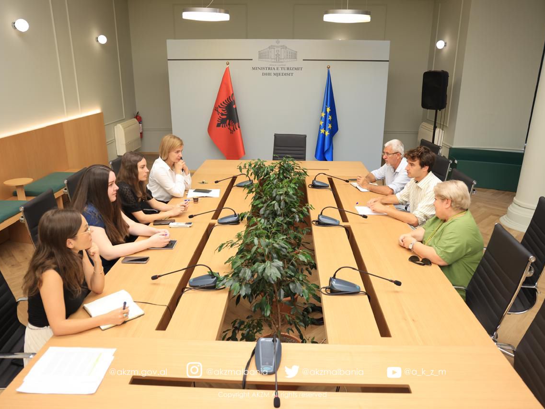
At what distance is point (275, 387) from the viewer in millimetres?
1564

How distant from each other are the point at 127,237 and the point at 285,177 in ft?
4.45

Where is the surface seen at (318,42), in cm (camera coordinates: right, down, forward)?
(73, -255, 678)

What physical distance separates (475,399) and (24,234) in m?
4.61

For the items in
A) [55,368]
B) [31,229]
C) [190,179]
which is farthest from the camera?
[190,179]

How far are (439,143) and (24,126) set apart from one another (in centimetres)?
623

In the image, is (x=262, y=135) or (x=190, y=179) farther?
(x=262, y=135)

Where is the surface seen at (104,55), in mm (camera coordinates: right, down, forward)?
(-2838, -2507, 7241)

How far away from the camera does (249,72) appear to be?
6937mm

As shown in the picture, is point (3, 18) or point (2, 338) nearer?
point (2, 338)

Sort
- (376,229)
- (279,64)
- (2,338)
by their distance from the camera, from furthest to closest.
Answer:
1. (279,64)
2. (376,229)
3. (2,338)

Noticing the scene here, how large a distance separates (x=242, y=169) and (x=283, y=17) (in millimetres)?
4440

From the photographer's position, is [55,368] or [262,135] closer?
[55,368]

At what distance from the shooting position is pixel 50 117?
18.5 feet

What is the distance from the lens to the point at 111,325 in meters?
1.93

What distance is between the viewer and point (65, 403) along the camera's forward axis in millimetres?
1494

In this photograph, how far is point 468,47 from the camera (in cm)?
640

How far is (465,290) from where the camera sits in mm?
2592

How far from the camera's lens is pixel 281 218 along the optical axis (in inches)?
104

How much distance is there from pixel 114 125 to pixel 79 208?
556 cm

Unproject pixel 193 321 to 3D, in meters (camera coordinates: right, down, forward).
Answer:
(-0.37, 0.55, 1.99)

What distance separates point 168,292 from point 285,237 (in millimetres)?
676

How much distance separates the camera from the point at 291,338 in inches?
105
